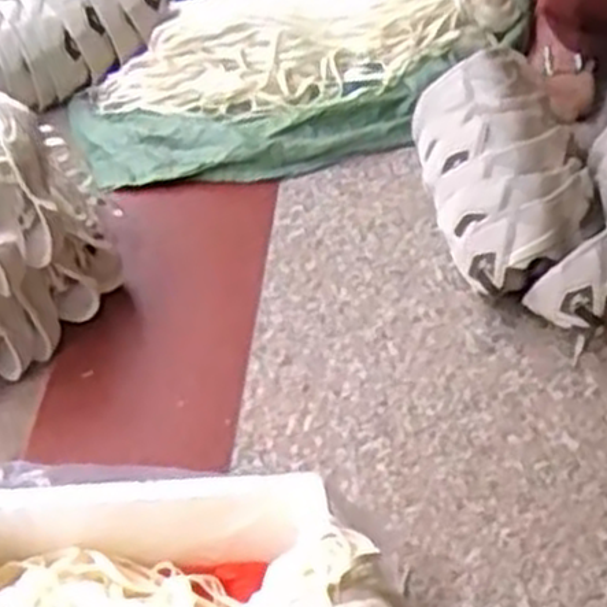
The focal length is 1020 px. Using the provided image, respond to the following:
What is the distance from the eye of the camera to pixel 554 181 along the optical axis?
45.62 inches

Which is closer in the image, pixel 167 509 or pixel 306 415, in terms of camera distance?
pixel 167 509

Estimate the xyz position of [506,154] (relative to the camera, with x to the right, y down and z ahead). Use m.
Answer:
(0.229, -0.165, 1.171)

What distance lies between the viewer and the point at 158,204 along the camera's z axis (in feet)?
4.464

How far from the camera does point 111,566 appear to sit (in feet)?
2.838

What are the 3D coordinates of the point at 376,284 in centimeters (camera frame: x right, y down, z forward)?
(8.8, -2.1, 124.7)

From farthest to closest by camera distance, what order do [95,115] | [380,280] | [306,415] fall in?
[95,115] → [380,280] → [306,415]

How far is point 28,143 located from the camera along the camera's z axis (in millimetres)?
1118

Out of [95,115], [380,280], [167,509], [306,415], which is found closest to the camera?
[167,509]

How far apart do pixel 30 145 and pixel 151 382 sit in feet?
0.913

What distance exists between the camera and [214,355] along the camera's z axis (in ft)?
3.709

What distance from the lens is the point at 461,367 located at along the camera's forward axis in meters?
1.143

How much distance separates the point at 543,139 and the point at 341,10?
460 millimetres

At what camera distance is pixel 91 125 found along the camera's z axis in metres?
1.500

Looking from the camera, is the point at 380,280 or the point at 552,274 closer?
the point at 552,274

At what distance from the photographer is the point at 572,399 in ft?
3.637

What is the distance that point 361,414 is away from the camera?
1104 mm

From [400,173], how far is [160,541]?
25.92 inches

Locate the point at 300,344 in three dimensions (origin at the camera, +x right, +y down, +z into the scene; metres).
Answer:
(-0.003, 0.049, 1.172)

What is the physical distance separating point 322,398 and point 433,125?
0.379 meters

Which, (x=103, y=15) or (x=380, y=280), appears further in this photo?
(x=103, y=15)

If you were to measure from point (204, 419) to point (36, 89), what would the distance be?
0.691m

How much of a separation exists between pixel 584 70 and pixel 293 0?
441 mm
